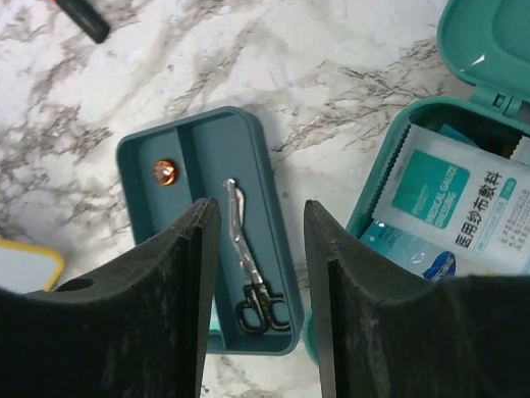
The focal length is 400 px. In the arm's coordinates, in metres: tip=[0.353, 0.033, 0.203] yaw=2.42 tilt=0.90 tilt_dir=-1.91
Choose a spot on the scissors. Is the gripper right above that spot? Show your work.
Scissors: pixel (259, 300)
Spot straight below the gripper: (371, 166)
Offset right in the image ≈ -0.102 m
Offset up in the image ≈ -0.126 m
Image right, in the arm's axes = (cos(yaw), sin(yaw)) = (cos(2.42), sin(2.42)) = (-0.751, 0.661)
Image up, in the arm's axes = (-sin(yaw), cos(yaw)) = (-0.661, -0.751)
Move = offset right × image right + offset up × image up = -0.102 × (-0.751, 0.661) + (-0.126) × (-0.661, -0.751) = (0.160, 0.027) m
Target = tip + move = (0.353, 0.033) + (0.160, 0.027) = (0.513, 0.060) m
Length of the move = √(0.160² + 0.027²) = 0.162 m
Lined up (within 0.02 m)? 0.162 ≥ 0.02, so no
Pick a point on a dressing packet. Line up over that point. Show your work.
Dressing packet: pixel (515, 218)
Spot straight below the gripper: (371, 166)
Offset right in the image ≈ 0.093 m
Offset up in the image ≈ -0.018 m
Image right, in the arm's axes = (cos(yaw), sin(yaw)) = (cos(2.42), sin(2.42)) = (-0.751, 0.661)
Image up, in the arm's axes = (-sin(yaw), cos(yaw)) = (-0.661, -0.751)
Move = offset right × image right + offset up × image up = 0.093 × (-0.751, 0.661) + (-0.018) × (-0.661, -0.751) = (-0.058, 0.075) m
Target = tip + move = (0.353, 0.033) + (-0.058, 0.075) = (0.295, 0.108) m
Length of the move = √((-0.058)² + 0.075²) = 0.095 m
Lined up already (within 0.02 m)? 0.095 ≥ 0.02, so no
